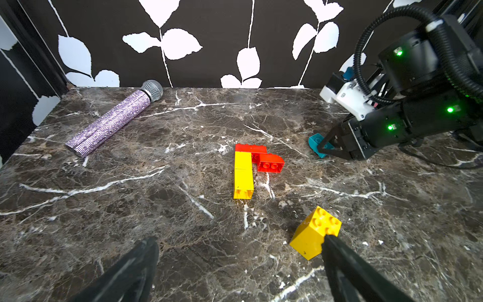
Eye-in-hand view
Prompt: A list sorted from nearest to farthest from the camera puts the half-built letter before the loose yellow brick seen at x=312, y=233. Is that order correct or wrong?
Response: wrong

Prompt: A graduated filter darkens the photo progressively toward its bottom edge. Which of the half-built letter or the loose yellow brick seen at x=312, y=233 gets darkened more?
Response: the loose yellow brick

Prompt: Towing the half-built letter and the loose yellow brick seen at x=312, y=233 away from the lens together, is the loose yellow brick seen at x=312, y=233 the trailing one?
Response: yes

